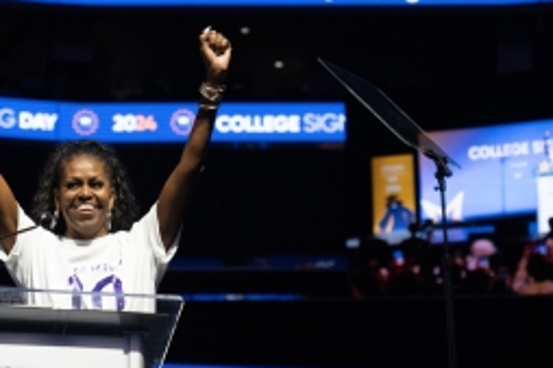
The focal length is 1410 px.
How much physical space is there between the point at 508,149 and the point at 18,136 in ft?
17.6

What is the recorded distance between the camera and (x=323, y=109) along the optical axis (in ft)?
54.0

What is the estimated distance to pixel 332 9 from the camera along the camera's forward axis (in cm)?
1575

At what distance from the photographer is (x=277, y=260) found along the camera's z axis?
15833 mm

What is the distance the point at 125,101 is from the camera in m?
16.0

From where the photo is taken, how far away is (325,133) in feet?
53.9

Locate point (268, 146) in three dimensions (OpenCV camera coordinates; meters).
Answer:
(-0.09, -0.43, 16.39)

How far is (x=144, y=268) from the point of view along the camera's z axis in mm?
2839

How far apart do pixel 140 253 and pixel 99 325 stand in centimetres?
49

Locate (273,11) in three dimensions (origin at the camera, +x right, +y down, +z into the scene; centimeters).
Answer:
(-4, -193, 1571)

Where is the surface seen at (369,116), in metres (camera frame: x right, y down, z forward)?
(0.97, -0.71, 14.77)

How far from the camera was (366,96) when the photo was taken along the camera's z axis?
3949 mm

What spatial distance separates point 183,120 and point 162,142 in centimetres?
35

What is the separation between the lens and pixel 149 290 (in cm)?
282

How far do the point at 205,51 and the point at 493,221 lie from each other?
10.8m

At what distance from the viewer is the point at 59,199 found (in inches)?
113
